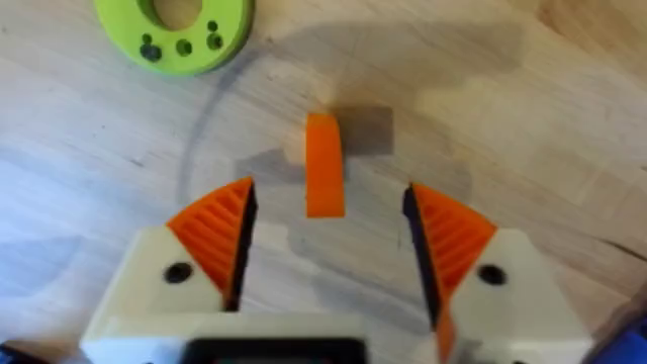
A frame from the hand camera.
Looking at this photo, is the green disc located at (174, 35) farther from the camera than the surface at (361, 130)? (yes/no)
no
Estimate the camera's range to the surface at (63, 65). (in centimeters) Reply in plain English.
From where the picture was taken, the surface at (63, 65) is about 24.2 centimeters away.
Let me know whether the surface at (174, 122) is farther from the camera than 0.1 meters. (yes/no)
yes
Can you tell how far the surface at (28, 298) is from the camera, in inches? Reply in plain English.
From the lens, the surface at (28, 298) is about 11.5 inches away.
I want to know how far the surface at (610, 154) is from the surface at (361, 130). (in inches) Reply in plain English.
The straight-line distance between the surface at (610, 154) and the surface at (361, 130) is 7.5 inches.
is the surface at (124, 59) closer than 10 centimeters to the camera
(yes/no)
no
